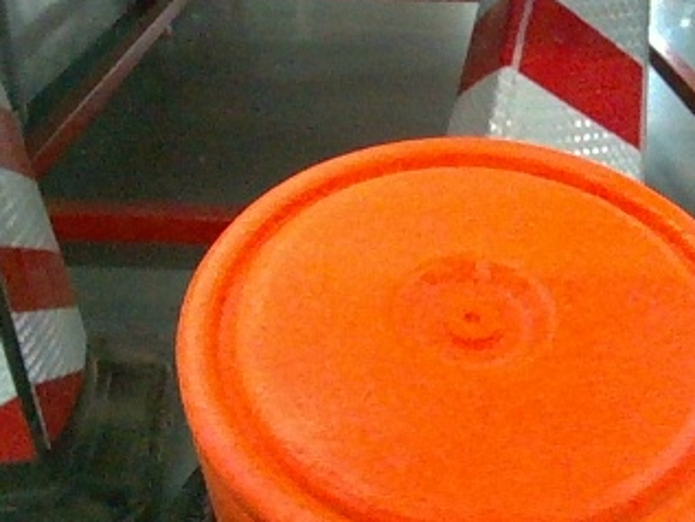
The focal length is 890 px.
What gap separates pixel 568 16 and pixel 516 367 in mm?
679

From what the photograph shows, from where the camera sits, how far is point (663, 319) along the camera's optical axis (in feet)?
0.220

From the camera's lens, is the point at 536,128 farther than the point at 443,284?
Yes

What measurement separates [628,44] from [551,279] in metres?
0.696

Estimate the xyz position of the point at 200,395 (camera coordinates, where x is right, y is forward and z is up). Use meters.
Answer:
(-0.011, 0.065, -0.010)

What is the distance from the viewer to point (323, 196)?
2.99 inches

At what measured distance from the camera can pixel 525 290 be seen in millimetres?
68

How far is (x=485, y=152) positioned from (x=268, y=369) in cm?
2.8

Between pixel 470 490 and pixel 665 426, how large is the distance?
0.050 ft

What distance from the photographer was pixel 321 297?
69 mm

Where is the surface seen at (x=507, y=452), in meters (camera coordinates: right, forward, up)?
(0.011, 0.061, -0.013)

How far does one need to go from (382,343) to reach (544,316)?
0.041ft

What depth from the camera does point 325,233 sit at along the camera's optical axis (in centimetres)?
7.3

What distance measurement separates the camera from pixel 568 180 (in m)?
0.076

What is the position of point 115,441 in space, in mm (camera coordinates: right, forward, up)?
(-228, 864, -177)

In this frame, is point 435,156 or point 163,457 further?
point 163,457

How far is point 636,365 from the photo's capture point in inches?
2.54

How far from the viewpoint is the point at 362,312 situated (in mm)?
67

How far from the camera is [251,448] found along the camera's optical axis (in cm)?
6.2

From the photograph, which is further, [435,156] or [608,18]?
[608,18]
